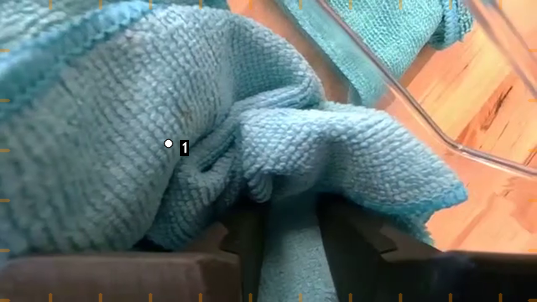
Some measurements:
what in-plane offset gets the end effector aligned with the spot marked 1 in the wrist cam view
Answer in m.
0.038 m left, 0.032 m up

